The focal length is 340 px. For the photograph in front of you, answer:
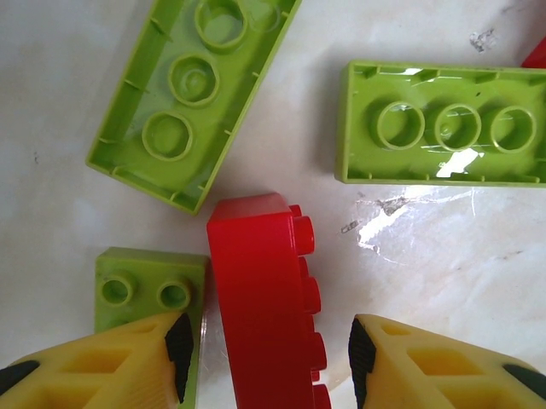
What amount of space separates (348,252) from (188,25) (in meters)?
0.08

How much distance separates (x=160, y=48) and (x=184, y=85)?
0.039 ft

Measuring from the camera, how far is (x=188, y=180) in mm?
96

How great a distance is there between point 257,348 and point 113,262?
0.164 ft

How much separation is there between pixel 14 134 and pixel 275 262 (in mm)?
85

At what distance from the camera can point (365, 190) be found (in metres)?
0.10

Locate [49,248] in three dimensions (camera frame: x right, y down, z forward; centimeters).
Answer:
(-6.7, 1.3, 10.3)

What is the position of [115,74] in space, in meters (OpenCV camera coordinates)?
(-0.043, -0.038, 0.095)

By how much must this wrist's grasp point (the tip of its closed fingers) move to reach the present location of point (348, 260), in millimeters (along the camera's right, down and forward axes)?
(26, -17, 15)

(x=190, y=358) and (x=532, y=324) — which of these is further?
(x=532, y=324)

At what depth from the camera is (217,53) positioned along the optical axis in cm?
8.8

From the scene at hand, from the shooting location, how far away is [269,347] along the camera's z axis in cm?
7.8

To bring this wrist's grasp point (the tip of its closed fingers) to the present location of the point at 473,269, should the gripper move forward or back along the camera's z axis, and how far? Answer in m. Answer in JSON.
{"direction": "forward", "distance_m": 0.019}

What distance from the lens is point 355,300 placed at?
4.40 inches

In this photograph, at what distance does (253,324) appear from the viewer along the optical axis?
7.7 cm

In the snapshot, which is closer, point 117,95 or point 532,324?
point 117,95

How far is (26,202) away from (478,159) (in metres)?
0.14

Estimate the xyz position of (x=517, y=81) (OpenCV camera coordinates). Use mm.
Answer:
(71, -36, 94)

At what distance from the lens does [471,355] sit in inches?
2.63

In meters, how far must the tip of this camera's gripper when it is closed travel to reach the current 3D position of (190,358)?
0.02

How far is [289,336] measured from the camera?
0.08m

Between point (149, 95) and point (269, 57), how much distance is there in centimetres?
3.4

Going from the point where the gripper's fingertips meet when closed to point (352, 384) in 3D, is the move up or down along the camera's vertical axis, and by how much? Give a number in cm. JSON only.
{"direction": "down", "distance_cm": 2.9}

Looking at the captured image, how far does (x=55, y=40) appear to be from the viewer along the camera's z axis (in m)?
0.09
